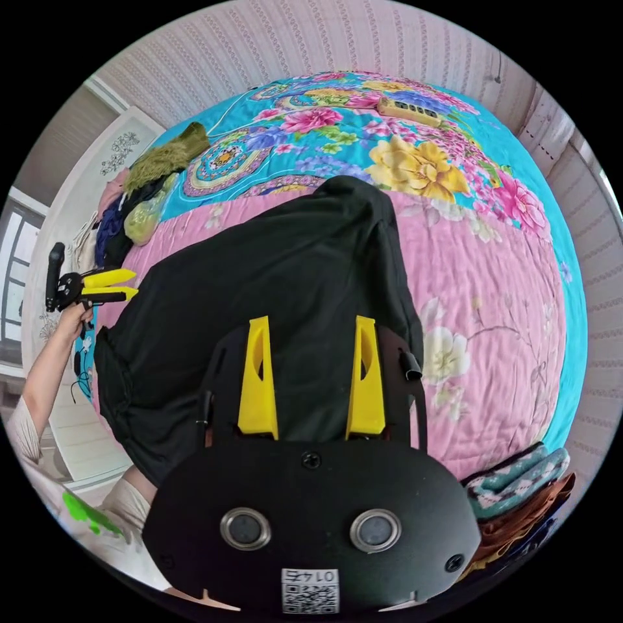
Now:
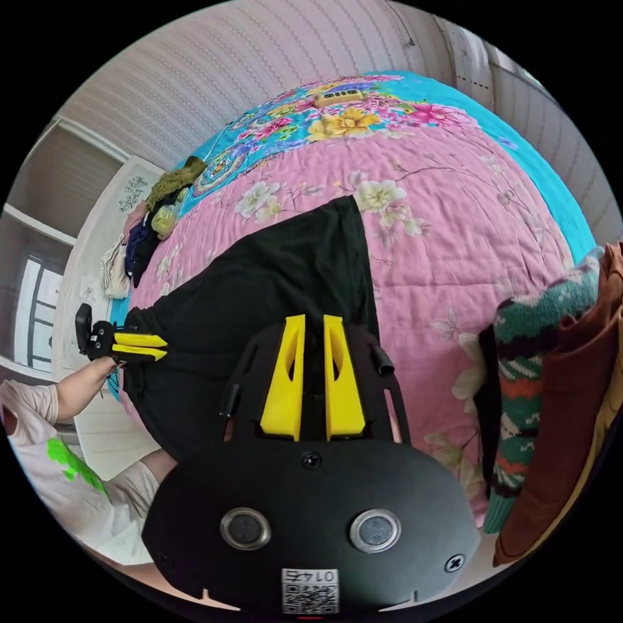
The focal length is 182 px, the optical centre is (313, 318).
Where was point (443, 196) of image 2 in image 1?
[495, 373]
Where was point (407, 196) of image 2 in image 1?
[468, 371]
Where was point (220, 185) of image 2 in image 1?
[222, 193]
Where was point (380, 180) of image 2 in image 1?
[454, 330]
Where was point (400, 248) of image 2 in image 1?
[434, 431]
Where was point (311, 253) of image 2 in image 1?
hidden
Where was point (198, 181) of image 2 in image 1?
[194, 167]
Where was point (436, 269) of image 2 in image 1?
[450, 450]
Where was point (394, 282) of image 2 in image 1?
hidden
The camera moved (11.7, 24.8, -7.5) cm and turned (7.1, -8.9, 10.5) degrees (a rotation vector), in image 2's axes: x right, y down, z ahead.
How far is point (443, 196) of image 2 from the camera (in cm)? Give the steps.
Same point in image 1: (495, 373)
Lens distortion: too large to triangulate
Estimated depth ≈ 20.6 cm
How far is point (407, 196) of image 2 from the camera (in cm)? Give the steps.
Same point in image 1: (468, 371)
Lens distortion: too large to triangulate
Estimated depth ≈ 23.0 cm
